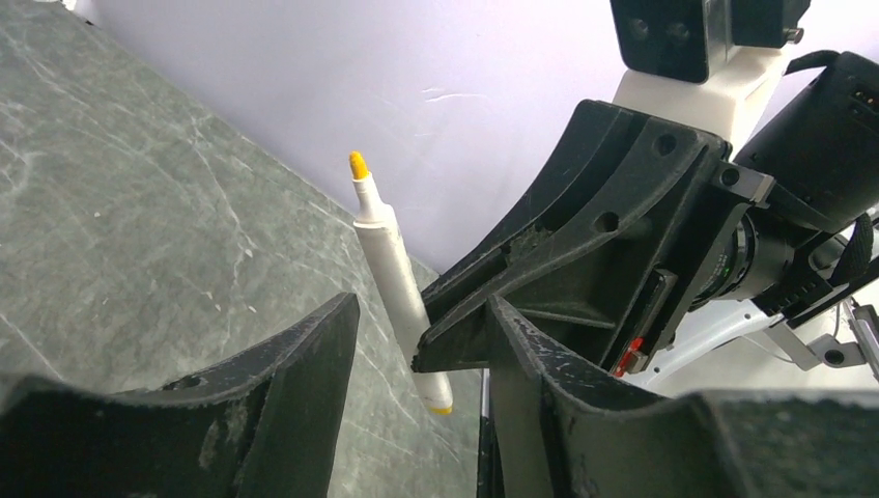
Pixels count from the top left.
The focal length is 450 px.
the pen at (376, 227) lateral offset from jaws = 11 mm to the left.
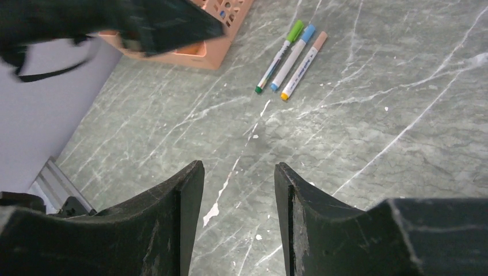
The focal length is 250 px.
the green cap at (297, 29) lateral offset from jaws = 85 mm to the right.
